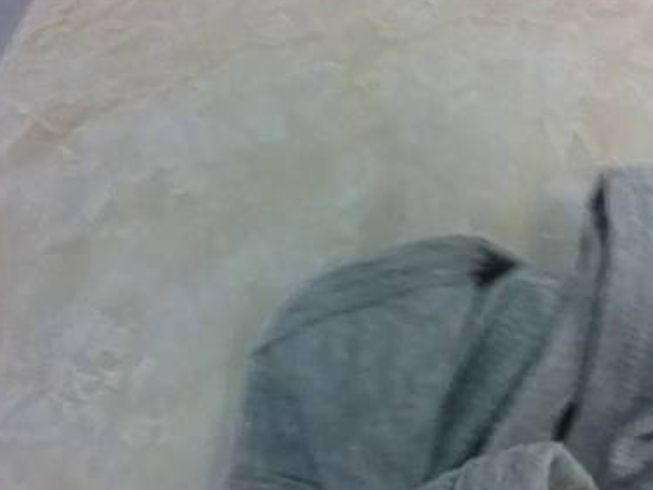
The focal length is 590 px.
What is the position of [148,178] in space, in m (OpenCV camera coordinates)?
(-0.076, -0.028, 0.246)

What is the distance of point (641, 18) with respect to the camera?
0.236 metres

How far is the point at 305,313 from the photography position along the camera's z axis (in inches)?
7.98

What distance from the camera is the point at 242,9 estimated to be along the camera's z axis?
0.929 feet

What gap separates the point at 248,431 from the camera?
18.9 centimetres

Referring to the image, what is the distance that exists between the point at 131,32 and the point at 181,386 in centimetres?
19.5

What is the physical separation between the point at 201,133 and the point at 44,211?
0.081 m

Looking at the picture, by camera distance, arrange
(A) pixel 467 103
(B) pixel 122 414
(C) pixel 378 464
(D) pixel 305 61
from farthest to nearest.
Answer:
(D) pixel 305 61 > (A) pixel 467 103 > (B) pixel 122 414 > (C) pixel 378 464

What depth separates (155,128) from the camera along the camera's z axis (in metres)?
0.258

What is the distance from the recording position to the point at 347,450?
17.6 cm

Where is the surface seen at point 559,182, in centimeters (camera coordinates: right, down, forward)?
(8.6, -2.4, 20.7)

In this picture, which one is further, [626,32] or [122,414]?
[626,32]

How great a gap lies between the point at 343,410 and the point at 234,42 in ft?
0.594

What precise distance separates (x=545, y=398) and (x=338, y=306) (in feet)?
0.249

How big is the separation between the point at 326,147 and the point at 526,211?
0.082 m

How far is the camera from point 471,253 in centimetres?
20.0

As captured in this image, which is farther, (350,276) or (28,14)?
(28,14)

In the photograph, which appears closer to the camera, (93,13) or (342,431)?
(342,431)

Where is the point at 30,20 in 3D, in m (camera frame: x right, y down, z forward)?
(-0.189, -0.141, 0.327)

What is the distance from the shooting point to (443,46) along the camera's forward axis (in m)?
0.246

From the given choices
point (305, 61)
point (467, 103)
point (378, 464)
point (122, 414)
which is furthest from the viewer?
point (305, 61)

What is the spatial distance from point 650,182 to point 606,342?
72mm

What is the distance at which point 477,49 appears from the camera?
24.2cm
